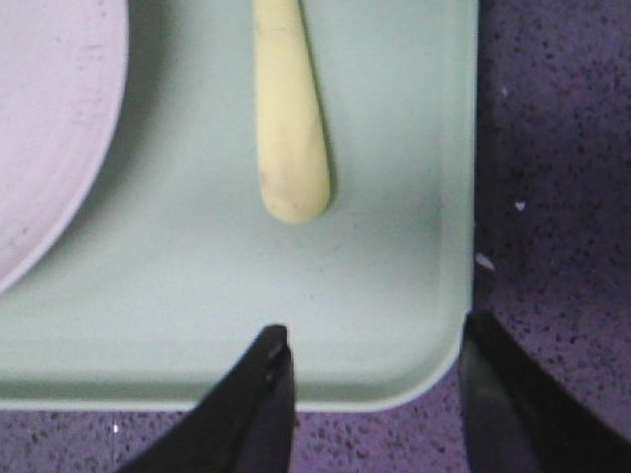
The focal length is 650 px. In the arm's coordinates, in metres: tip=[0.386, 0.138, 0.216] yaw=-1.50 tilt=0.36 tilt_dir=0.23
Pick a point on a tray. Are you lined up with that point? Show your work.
Tray: at (172, 266)
Where the gripper would land: (405, 286)
Offset right in the picture ≈ -0.077 m
Offset up in the picture ≈ 0.008 m
Picture right, in the arm's axes = (cos(yaw), sin(yaw)) = (cos(-1.50), sin(-1.50)) = (0.071, -0.997)
Picture up, in the arm's axes = (-sin(yaw), cos(yaw)) = (0.997, 0.071)
Move = offset right * picture right + offset up * picture up = -0.077 * (0.071, -0.997) + 0.008 * (0.997, 0.071) = (0.003, 0.077) m
New position = tip + move = (0.386, 0.138) + (0.003, 0.077) = (0.389, 0.215) m
Distance to move = sqrt(0.003^2 + 0.077^2) = 0.077 m
Lined up (within 0.02 m)? 0.077 >= 0.02, so no
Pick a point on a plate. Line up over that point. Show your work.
Plate: at (39, 3)
Where the gripper would land: (405, 286)
Offset right in the picture ≈ -0.115 m
Offset up in the picture ≈ 0.095 m
Picture right, in the arm's axes = (cos(yaw), sin(yaw)) = (cos(-1.50), sin(-1.50)) = (0.071, -0.997)
Picture up, in the arm's axes = (-sin(yaw), cos(yaw)) = (0.997, 0.071)
Move = offset right * picture right + offset up * picture up = -0.115 * (0.071, -0.997) + 0.095 * (0.997, 0.071) = (0.087, 0.121) m
New position = tip + move = (0.386, 0.138) + (0.087, 0.121) = (0.473, 0.259) m
Distance to move = sqrt(0.087^2 + 0.121^2) = 0.149 m
Lined up already (within 0.02 m)? 0.149 >= 0.02, so no
